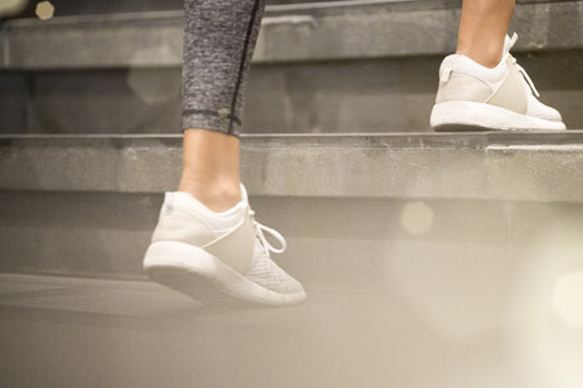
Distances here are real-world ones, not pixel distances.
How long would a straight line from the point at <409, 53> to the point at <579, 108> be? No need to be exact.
around 1 ft

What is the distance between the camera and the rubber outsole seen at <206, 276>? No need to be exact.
around 6 ft

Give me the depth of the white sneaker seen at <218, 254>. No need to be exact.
around 6 ft

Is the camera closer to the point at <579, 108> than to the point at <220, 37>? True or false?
false

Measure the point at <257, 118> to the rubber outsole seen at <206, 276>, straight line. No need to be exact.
around 2 ft

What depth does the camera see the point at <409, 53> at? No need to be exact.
around 7 ft

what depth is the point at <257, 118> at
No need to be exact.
around 8 ft

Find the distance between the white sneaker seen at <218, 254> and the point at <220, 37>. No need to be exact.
around 1 ft

